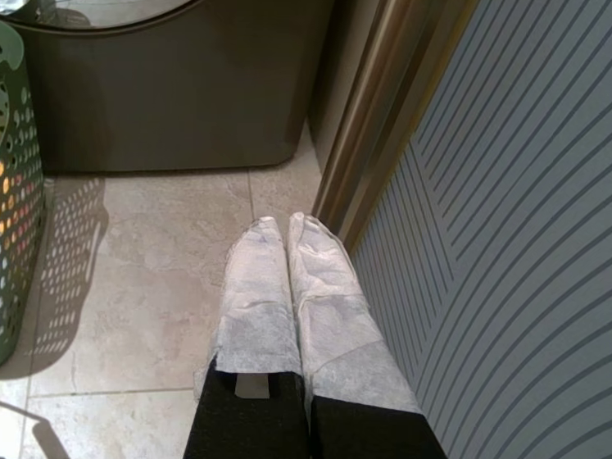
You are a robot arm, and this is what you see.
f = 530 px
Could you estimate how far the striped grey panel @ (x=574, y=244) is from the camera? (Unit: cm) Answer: 25.4 centimetres
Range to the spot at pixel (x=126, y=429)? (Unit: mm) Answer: 648 millimetres
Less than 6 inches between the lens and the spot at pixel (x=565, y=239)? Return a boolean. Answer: False
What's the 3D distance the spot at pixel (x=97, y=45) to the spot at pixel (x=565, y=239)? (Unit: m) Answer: 0.623 metres
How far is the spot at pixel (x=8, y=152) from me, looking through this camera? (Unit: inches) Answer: 22.3 inches
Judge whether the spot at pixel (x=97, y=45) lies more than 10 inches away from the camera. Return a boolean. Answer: True
